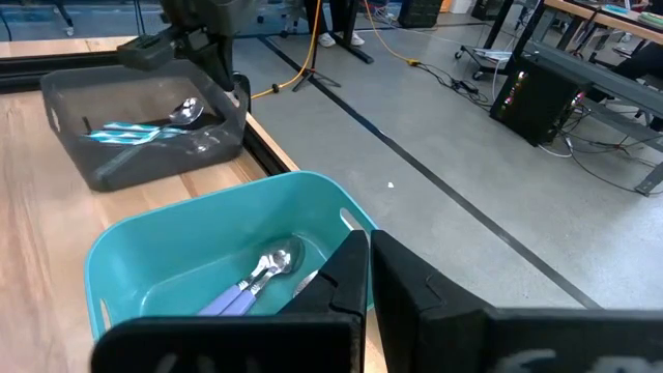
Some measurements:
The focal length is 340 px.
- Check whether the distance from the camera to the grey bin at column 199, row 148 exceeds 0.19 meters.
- Yes
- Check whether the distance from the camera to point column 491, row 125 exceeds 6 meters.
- No
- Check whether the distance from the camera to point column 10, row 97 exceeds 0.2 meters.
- Yes
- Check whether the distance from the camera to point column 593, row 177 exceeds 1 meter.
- Yes
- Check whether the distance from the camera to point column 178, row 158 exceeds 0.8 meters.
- No
